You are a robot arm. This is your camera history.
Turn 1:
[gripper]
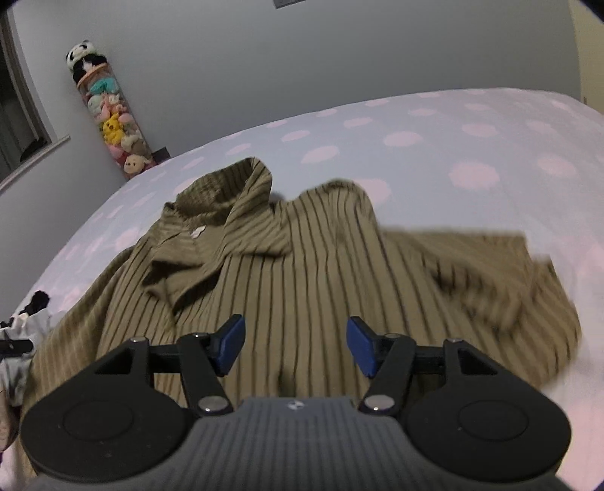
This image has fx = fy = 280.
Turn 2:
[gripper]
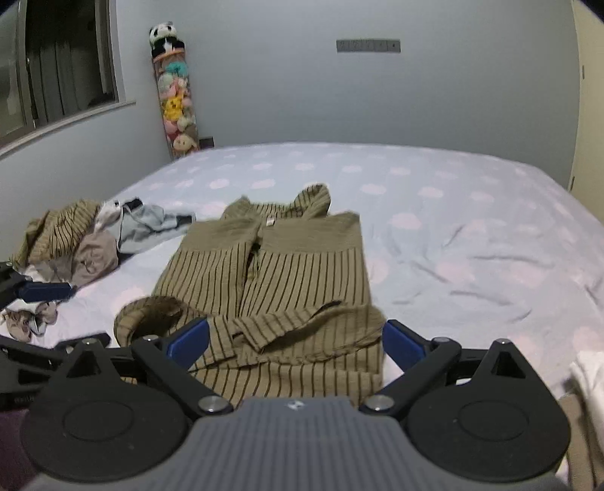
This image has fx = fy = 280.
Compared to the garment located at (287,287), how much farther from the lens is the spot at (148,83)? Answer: Roughly 130.2 cm.
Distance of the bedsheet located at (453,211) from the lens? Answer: Estimated at 58.0 cm.
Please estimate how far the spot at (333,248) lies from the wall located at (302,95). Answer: Around 155.3 cm, point to point.
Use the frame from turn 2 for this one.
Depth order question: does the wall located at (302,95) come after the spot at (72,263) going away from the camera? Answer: yes
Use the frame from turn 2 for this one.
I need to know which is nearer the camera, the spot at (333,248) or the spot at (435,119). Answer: the spot at (333,248)
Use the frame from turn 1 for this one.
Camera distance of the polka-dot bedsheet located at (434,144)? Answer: Its depth is about 36.9 cm.
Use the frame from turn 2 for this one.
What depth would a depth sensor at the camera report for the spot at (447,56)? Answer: 122.9 cm or so.
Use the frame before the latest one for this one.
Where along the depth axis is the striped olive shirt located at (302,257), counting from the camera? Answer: Its depth is about 26.3 cm.
